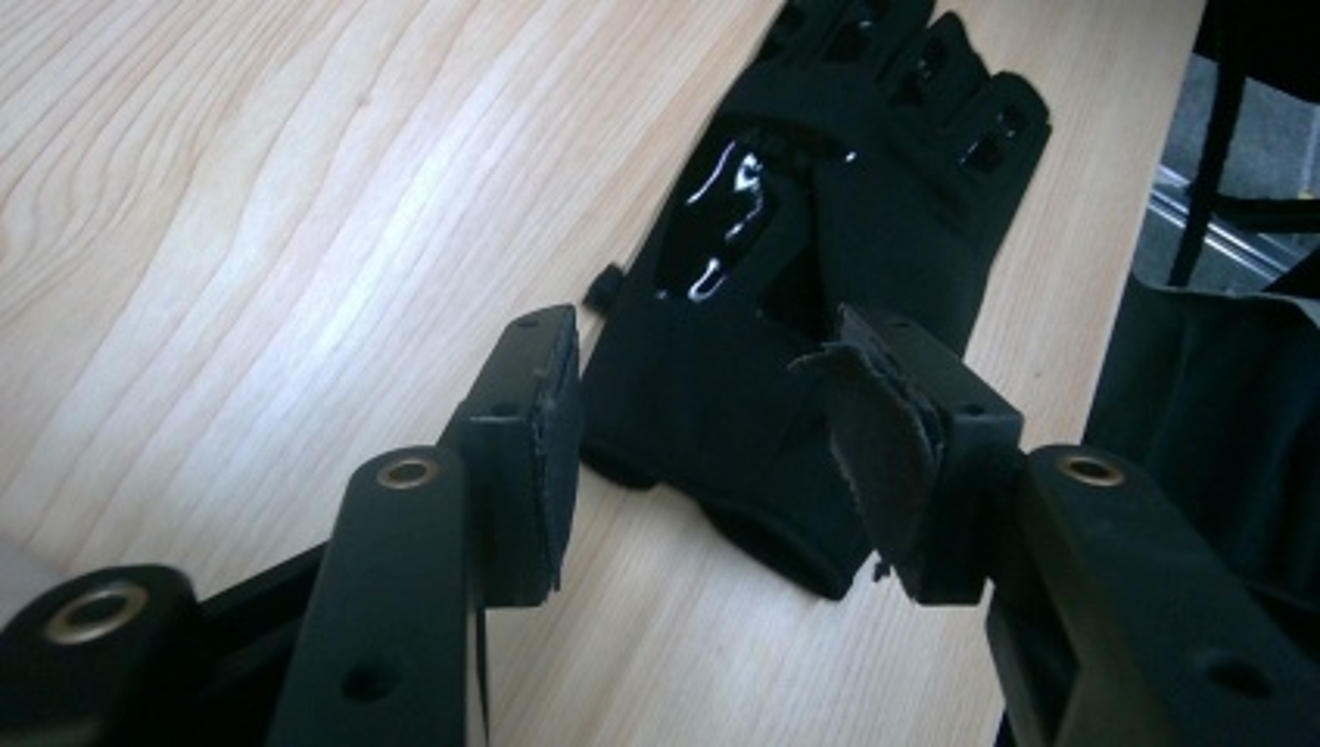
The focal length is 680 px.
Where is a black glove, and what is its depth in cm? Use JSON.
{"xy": [851, 188], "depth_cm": 19.6}
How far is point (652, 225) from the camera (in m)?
0.200
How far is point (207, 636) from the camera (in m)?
0.063
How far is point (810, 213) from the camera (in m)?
0.191
